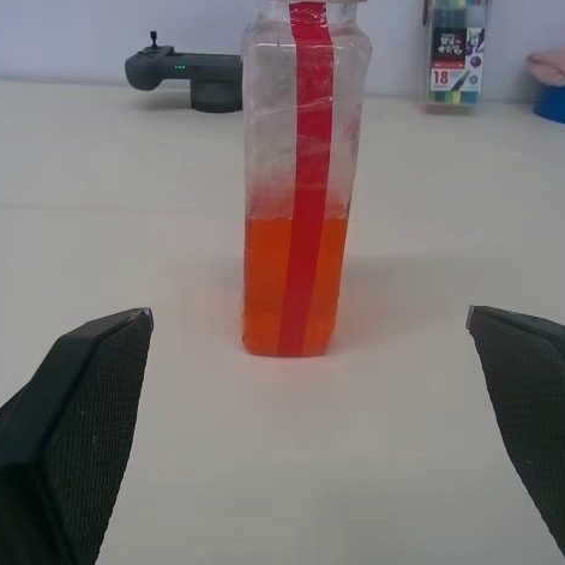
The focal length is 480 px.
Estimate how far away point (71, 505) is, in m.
0.06
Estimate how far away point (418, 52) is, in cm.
64.0
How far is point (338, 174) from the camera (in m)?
0.18
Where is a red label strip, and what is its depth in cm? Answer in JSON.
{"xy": [308, 16], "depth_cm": 15.9}
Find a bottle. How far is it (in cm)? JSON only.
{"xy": [305, 46], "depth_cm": 15.9}
